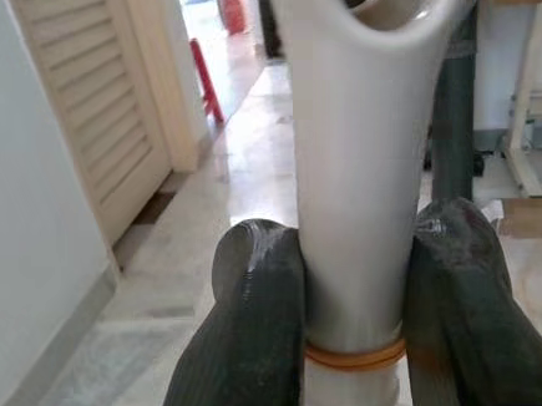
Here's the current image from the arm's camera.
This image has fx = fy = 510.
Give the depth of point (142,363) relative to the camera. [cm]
About 113.4 cm

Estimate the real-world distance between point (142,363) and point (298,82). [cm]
About 116.1 cm

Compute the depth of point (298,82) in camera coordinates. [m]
About 0.070 m

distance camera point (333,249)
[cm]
About 8.2 cm

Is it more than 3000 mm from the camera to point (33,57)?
Nope

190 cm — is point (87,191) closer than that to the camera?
Yep

